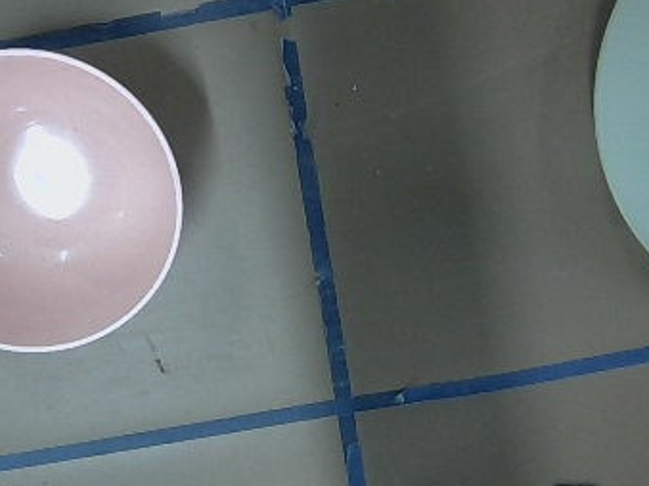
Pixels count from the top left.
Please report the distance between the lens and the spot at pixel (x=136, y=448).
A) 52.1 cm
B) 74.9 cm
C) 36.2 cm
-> A
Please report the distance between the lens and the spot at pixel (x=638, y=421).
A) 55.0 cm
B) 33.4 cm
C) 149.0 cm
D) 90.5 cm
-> A
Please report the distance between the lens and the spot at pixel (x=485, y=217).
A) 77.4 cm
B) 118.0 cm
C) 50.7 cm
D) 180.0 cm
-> C
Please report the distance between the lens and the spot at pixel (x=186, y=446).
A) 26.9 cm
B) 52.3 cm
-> B
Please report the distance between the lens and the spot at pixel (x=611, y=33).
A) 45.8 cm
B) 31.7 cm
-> A
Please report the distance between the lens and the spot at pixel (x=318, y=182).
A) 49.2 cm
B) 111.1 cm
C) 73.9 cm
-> A
